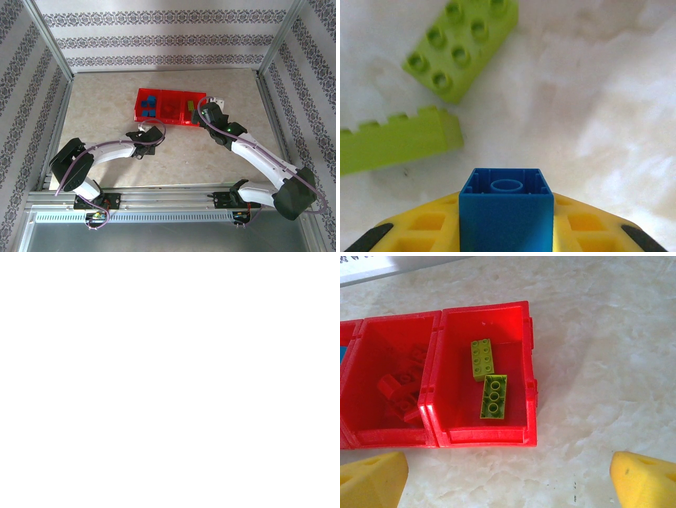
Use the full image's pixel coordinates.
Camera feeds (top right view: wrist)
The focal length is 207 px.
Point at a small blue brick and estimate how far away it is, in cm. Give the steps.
Location: (506, 207)
Opposite edges: (459, 210), (553, 210)
Size in the image = 553 - 459 = 94 px
Real size ≈ 3.1 cm
Distance from the camera = focal length * real size / size in the image = 207 * 3.1 / 94 = 6.8 cm
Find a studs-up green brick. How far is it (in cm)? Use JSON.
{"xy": [463, 47], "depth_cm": 10.2}
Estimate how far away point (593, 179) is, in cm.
12.0
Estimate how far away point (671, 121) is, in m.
0.117
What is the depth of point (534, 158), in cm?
12.2
